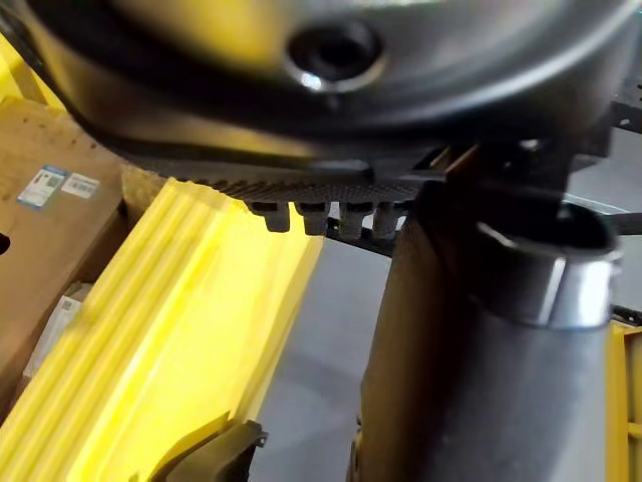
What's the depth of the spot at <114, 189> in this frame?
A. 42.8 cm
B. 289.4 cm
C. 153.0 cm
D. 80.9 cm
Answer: A. 42.8 cm
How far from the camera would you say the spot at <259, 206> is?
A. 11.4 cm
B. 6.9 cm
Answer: A. 11.4 cm
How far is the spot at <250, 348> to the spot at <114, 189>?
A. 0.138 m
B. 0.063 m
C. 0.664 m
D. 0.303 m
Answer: D. 0.303 m
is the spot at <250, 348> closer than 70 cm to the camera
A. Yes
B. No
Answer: A. Yes
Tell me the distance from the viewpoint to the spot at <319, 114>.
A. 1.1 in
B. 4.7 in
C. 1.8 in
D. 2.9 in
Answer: C. 1.8 in
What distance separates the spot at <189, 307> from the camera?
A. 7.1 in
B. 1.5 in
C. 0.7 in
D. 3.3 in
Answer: A. 7.1 in
